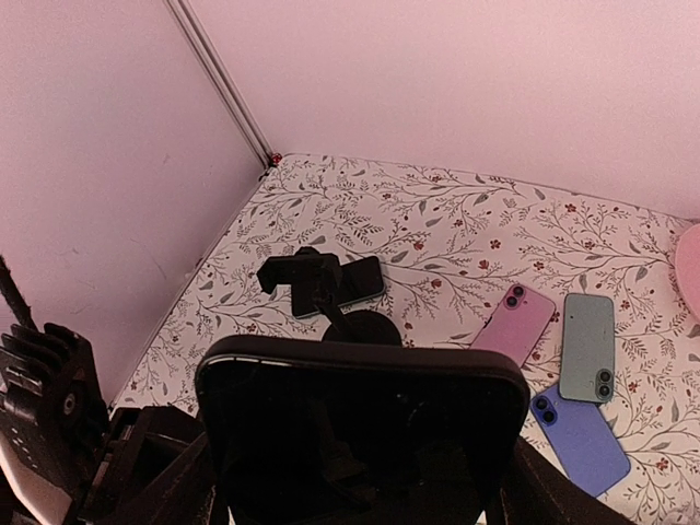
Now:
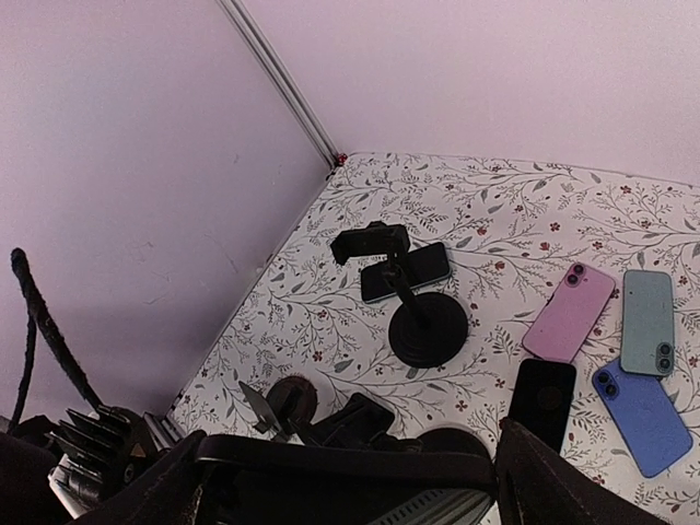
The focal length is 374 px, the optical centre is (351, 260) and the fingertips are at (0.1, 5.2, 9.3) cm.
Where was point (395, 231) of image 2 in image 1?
[325, 262]
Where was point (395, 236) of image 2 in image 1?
[325, 268]
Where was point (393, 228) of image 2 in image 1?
[323, 257]
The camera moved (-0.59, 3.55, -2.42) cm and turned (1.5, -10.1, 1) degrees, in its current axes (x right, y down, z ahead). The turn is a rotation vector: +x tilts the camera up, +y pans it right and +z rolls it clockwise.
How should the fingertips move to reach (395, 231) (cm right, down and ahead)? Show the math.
In image 1: (325, 262)
Lens distortion: small
Corrected for the turn = (325, 262) rotated by (-1.5, 10.1, -1) degrees = (391, 272)
Parallax in y = 272 - 231 = 41 px
Pixels from centre = 272 - 260 = 12 px
Depth = (focal length * move down - pixels from centre * move ahead) / parallax = (374 * 3.55 - 12 * (-2.42)) / 41 = (1327.7 - (-29.04)) / 41 = 1356.74 / 41 = 33.1 cm
Right of the camera = (x - centre x) * depth / focal length = (395 - 351) * 33.1 / 374 = 3.9 cm
Down from the camera = (y - centre y) * depth / focal length = (231 - 260) * 33.1 / 374 = -2.6 cm
From the fingertips = (right, down, depth) - fingertips = (3.9, -2.6, 33.1) - (0.1, 5.2, 9.3) = (3.8, -7.8, 23.8) cm
If I closed now, would that point be between the fingertips? no
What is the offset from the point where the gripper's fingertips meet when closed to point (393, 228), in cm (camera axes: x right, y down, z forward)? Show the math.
In image 1: (323, 257)
Lens distortion: small
Corrected for the turn = (323, 257) rotated by (-1.5, 10.1, -1) degrees = (389, 267)
Parallax in y = 267 - 228 = 39 px
Pixels from centre = 267 - 260 = 7 px
Depth = (focal length * move down - pixels from centre * move ahead) / parallax = (374 * 3.55 - 7 * (-2.42)) / 39 = (1327.7 - (-16.94)) / 39 = 1344.64 / 39 = 34.5 cm
Right of the camera = (x - centre x) * depth / focal length = (393 - 351) * 34.5 / 374 = 3.9 cm
Down from the camera = (y - centre y) * depth / focal length = (228 - 260) * 34.5 / 374 = -3.0 cm
From the fingertips = (right, down, depth) - fingertips = (3.9, -3.0, 34.5) - (0.1, 5.2, 9.3) = (3.8, -8.2, 25.2) cm
If I closed now, would that point be between the fingertips? no
